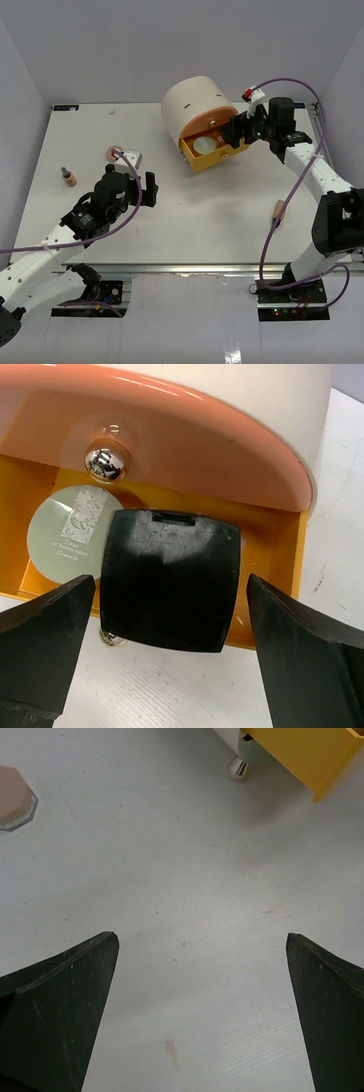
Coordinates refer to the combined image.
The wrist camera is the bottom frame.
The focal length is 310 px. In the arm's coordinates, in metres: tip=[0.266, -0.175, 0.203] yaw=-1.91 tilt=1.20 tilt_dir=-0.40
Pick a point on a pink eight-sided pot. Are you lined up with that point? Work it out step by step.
Pink eight-sided pot: pixel (0, 795)
Where the gripper would land if lowered vertically: (182, 975)
Gap right in the picture ≈ -0.200 m
Gap up in the picture ≈ 0.179 m
Picture right, in the arm's axes = (cos(yaw), sin(yaw)) = (cos(-1.91), sin(-1.91)) = (-0.333, -0.943)
Picture up, in the arm's axes = (-sin(yaw), cos(yaw)) = (0.943, -0.333)
Move = gap right × picture right + gap up × picture up = -0.200 × (-0.333, -0.943) + 0.179 × (0.943, -0.333) = (0.235, 0.129) m
Goal = tip + move = (0.266, -0.175) + (0.235, 0.129) = (0.501, -0.046) m
Length of the move = √(0.235² + 0.129²) = 0.268 m
Lined up (within 0.02 m)? 0.268 ≥ 0.02, so no
